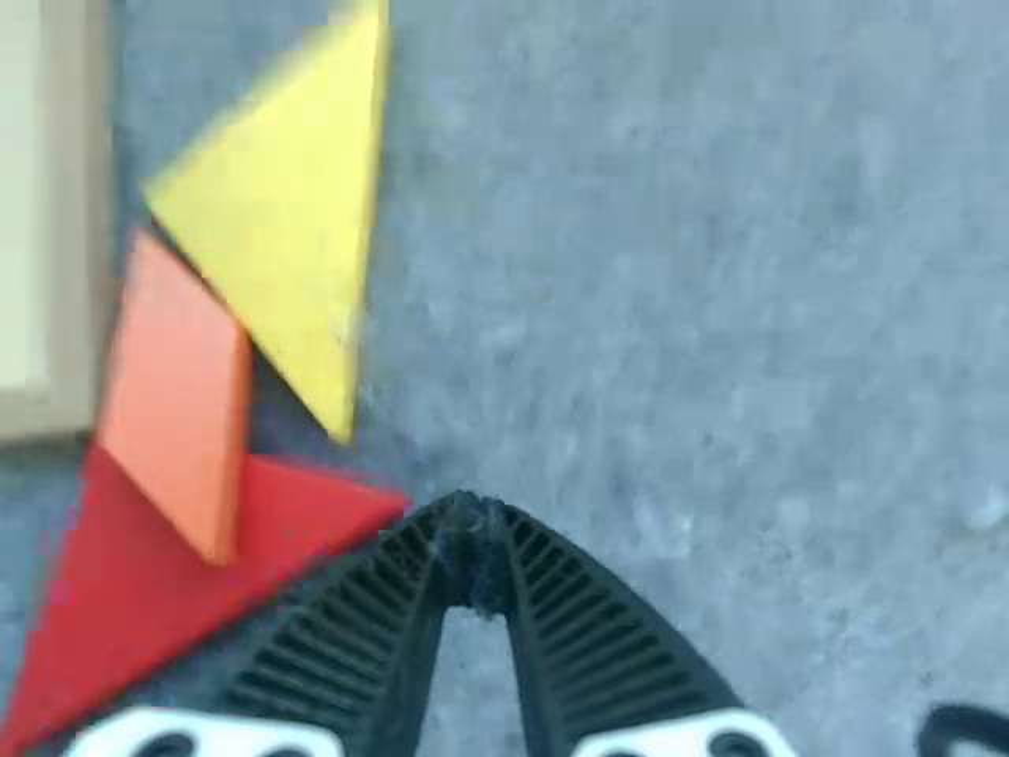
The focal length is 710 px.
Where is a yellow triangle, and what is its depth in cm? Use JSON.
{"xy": [301, 207], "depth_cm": 16.1}
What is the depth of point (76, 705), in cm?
14.3
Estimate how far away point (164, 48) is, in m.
0.179
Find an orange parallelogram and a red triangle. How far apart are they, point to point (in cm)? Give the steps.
Orange parallelogram: pixel (175, 396), depth ≈ 15.0 cm
Red triangle: pixel (95, 633), depth ≈ 14.6 cm
Offset in the image plane ≈ 5.0 cm
Depth offset = 15.0 - 14.6 = 0.4 cm
Distance = sqrt(offset in the image plane^2 + depth offset^2) = sqrt(5.0^2 + 0.4^2) = 5.0 cm
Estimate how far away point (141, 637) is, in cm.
14.5
